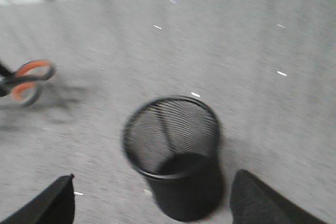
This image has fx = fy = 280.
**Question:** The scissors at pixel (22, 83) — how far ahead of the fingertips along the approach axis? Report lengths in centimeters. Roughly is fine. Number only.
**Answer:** 29

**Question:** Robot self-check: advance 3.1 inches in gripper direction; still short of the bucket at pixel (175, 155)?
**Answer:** Yep.

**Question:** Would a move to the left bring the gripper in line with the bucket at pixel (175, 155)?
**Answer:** Nope.

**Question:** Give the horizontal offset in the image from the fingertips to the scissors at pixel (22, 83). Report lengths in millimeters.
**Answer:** left by 179

